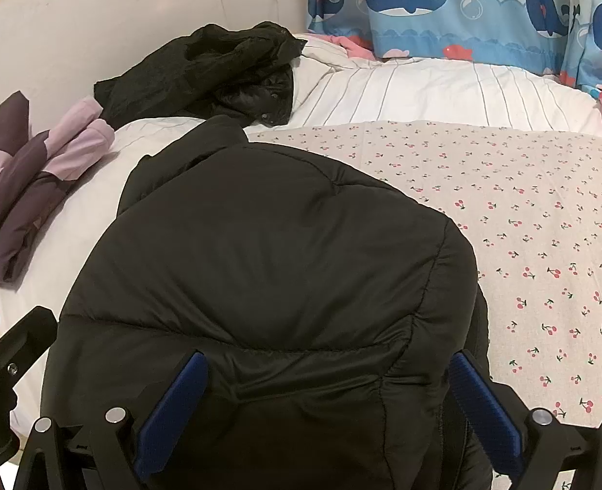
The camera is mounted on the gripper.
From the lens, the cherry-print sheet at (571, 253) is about 248 mm away.
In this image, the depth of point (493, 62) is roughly 700 mm.
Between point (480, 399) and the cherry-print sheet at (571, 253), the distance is 318 mm.
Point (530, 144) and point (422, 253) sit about 522 mm from each other.
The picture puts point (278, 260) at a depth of 139 mm.
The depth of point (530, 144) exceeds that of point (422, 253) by 294 mm.
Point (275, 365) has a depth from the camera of 125 mm.
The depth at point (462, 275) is 140 mm.
